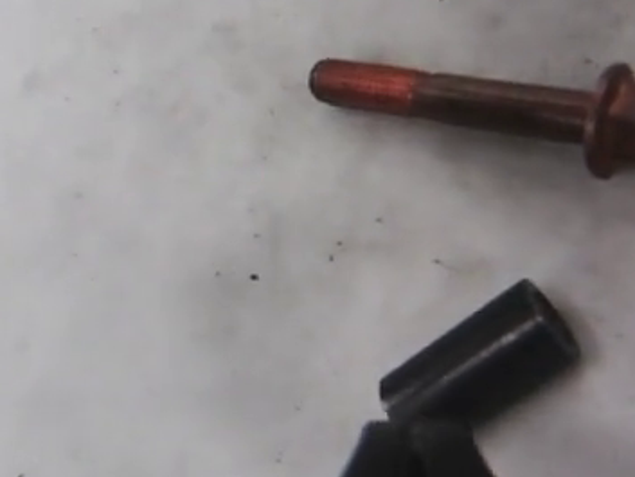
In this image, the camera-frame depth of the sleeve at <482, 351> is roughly 152 millimeters.
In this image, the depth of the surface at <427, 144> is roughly 179 millimeters.
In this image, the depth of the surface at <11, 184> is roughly 234 millimeters.
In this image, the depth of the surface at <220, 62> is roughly 209 millimeters.
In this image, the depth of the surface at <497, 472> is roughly 162 millimeters.
